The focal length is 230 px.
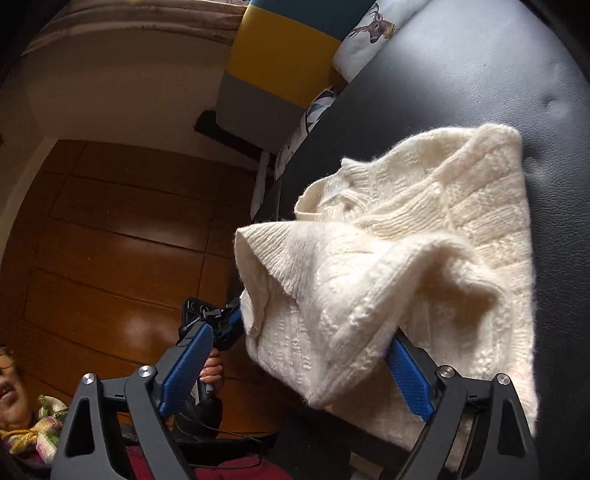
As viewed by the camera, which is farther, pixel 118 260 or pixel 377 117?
pixel 118 260

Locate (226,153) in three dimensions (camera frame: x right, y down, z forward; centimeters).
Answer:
(-46.8, -74.6, 143.9)

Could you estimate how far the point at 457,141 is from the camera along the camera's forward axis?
0.107 metres

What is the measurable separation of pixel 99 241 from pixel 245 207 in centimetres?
109.1

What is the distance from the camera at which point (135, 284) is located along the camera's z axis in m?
1.135

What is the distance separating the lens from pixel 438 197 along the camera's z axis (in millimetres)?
117

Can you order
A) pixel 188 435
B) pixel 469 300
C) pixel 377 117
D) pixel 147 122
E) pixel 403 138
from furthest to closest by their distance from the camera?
pixel 147 122
pixel 188 435
pixel 377 117
pixel 403 138
pixel 469 300

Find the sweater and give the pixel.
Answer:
(423, 236)

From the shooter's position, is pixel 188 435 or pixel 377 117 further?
pixel 188 435

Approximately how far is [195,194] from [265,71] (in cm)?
104.2

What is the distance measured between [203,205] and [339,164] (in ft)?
4.593

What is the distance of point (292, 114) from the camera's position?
2.742 feet

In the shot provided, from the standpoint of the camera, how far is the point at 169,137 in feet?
4.121

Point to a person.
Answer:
(11, 391)

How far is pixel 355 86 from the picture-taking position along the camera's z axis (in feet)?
0.910

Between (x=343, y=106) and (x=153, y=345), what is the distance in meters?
1.399

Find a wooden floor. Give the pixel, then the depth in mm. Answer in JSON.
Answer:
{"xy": [110, 240], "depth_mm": 1125}

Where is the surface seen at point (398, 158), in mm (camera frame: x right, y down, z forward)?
(82, -77, 150)

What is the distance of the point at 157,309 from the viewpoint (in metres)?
1.154

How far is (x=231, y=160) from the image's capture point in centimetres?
150.5
